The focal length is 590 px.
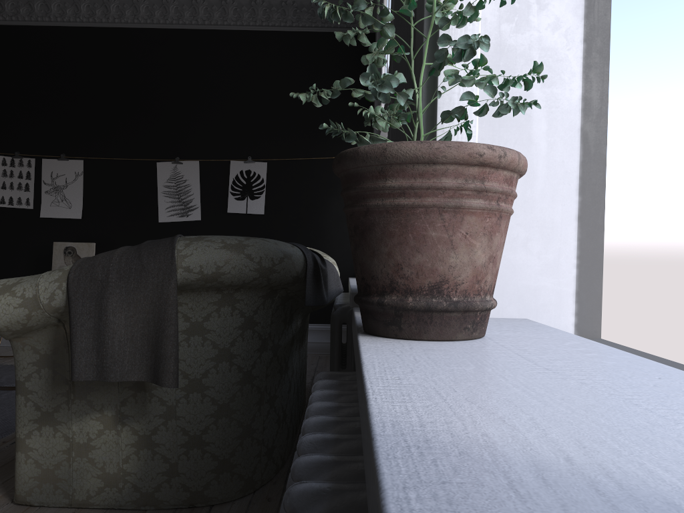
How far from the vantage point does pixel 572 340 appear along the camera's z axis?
1.11 metres

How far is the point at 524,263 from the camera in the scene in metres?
1.52

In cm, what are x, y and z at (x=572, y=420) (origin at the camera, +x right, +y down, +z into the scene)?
(21, 14, 54)

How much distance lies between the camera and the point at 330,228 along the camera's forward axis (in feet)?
21.3

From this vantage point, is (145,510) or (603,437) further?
(145,510)

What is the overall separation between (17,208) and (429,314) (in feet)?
21.9

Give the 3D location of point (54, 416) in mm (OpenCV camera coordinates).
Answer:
(-1174, 605, 2417)

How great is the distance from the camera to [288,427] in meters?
3.05

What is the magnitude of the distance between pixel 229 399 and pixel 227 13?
16.9ft

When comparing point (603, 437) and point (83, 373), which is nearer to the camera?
point (603, 437)

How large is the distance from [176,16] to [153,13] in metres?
0.24

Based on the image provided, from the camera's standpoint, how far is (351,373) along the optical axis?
4.03ft

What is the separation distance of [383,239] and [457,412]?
1.71 feet

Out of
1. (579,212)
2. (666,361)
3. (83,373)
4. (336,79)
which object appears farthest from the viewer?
(336,79)

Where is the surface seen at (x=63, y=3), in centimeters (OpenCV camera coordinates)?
(-302, -287, 643)

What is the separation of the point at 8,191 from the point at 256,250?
5.40 metres

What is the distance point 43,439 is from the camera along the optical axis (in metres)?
2.42

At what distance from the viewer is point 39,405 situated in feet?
7.94

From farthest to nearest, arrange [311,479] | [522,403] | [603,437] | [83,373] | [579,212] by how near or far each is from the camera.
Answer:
[83,373] → [579,212] → [311,479] → [522,403] → [603,437]

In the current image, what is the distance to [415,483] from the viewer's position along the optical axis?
380 mm

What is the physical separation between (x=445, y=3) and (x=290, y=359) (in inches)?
83.3

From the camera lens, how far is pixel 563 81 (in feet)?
4.96

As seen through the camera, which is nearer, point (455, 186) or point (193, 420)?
point (455, 186)
